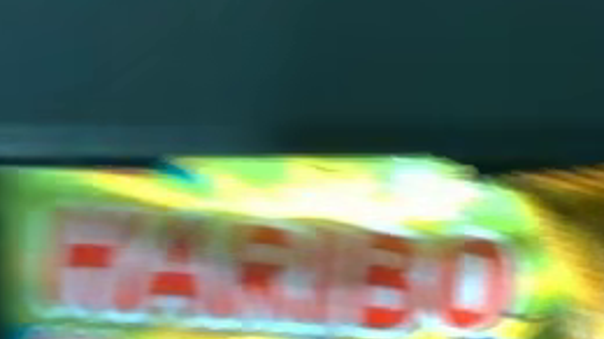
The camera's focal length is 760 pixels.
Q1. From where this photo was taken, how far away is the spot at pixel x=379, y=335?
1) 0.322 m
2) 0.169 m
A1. 2

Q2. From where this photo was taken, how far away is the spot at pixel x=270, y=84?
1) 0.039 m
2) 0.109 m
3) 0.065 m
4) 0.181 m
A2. 2

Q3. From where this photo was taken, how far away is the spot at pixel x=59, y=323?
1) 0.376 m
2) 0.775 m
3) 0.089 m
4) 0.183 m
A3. 4

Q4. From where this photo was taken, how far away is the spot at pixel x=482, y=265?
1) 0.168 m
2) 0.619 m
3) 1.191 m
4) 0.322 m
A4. 1

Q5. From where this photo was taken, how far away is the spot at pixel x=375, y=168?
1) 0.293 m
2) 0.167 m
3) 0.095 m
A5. 2

